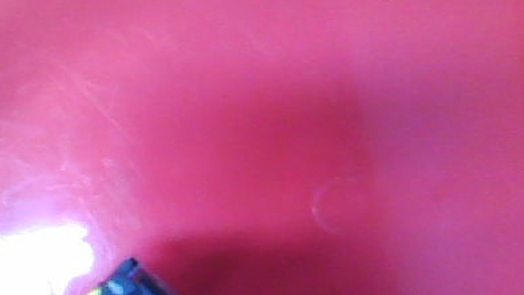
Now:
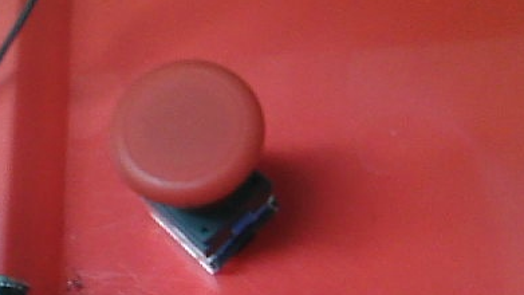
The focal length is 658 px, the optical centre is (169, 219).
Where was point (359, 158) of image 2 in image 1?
[308, 207]
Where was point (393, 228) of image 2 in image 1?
[349, 293]
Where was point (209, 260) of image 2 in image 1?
out of view
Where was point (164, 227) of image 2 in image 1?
out of view
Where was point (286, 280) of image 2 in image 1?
out of view
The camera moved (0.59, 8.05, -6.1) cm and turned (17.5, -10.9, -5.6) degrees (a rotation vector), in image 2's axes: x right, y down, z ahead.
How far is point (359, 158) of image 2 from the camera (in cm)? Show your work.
Match in image 1: (308, 207)
Lens distortion: small
Without the rotation = (308, 207) rotated by (-17.5, 10.9, 5.6) degrees = (447, 442)
Shift in y = 442 - 158 = 284 px
Pixels from centre = 442 - 219 = 223 px
Depth = (focal length * move down - pixels from centre * move ahead) / shift = (658 * 8.05 - 223 * (-6.1)) / 284 = (5296.9 - (-1360.3)) / 284 = 6657.2 / 284 = 23.4 cm
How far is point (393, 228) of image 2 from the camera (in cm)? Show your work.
Match in image 1: (349, 293)
Lens distortion: small
Without the rotation = (349, 293) rotated by (-17.5, 10.9, 5.6) degrees = (498, 554)
Shift in y = 554 - 228 = 326 px
Pixels from centre = 554 - 219 = 335 px
Depth = (focal length * move down - pixels from centre * move ahead) / shift = (658 * 8.05 - 335 * (-6.1)) / 326 = (5296.9 - (-2043.5)) / 326 = 7340.4 / 326 = 22.5 cm
